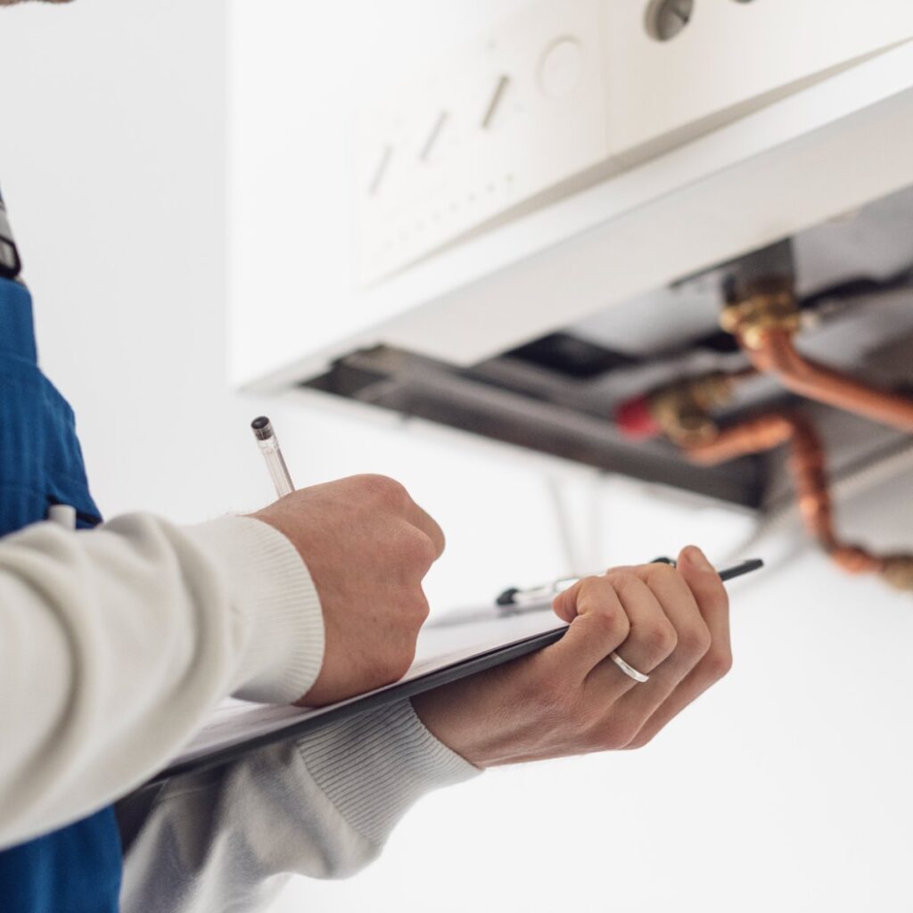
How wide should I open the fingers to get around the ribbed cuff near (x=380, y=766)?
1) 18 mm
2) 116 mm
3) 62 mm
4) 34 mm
3
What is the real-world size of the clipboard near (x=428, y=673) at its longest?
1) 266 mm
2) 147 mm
1
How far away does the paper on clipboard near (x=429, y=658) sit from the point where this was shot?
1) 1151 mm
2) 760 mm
2
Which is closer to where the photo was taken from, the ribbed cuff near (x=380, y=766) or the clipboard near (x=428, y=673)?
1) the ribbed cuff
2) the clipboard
2
